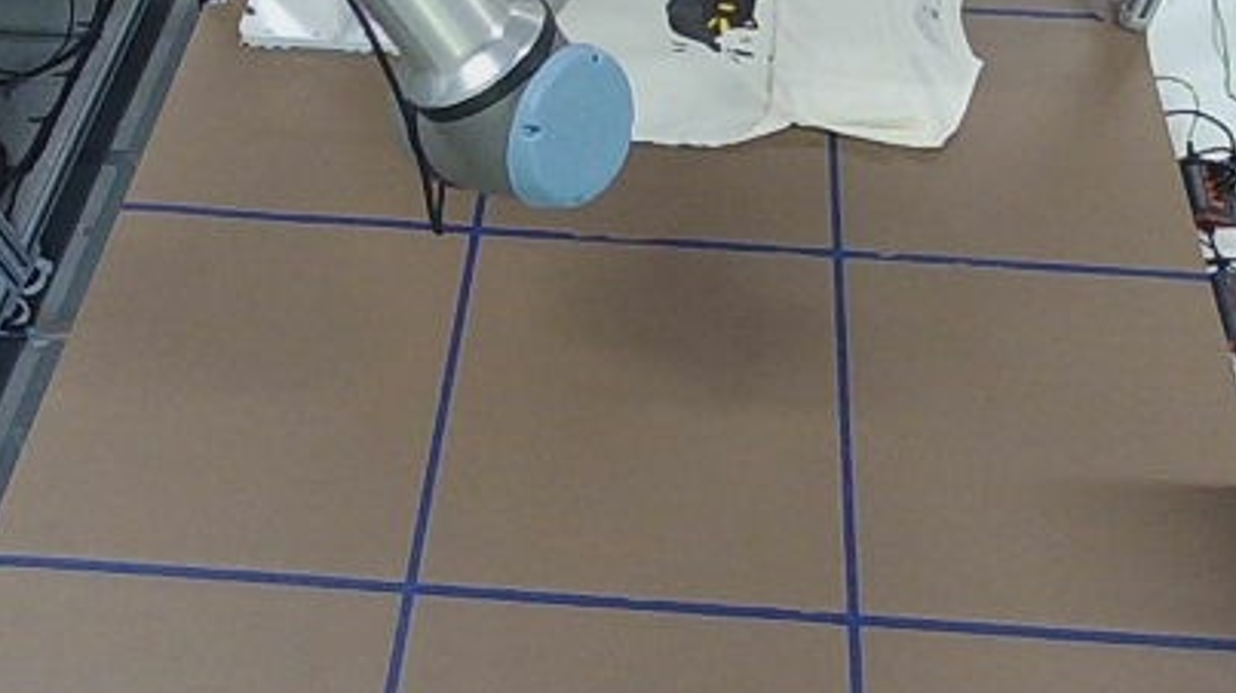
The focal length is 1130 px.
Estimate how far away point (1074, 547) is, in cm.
104.5
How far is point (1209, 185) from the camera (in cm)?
137.8
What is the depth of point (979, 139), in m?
1.338
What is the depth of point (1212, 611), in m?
1.010
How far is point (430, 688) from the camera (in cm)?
97.2
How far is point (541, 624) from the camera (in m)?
1.005
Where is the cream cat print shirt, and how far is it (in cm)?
(719, 16), 145.2 cm
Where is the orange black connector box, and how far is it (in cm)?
(1216, 194), 137.7 cm
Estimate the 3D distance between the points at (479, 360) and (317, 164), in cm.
33.5
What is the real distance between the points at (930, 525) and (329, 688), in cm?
55.9
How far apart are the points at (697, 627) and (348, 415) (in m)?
0.398
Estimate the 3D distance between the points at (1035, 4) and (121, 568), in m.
1.246
